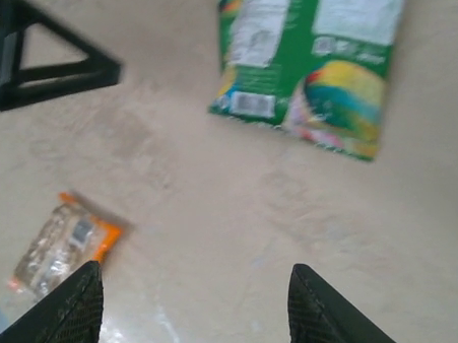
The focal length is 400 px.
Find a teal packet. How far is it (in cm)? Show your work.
Position in the image: (314, 26)
Opposite edges: (239, 9), (393, 44)
Size in pixels = sqrt((393 - 239)**2 + (44 - 9)**2) = 158 px
Physical size ~ 12.5 cm
Depth = focal length * physical size / size in pixels = 400 * 12.5 / 158 = 31.6 cm
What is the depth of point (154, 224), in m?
0.338
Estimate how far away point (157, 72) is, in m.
0.392
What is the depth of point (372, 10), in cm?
29.3
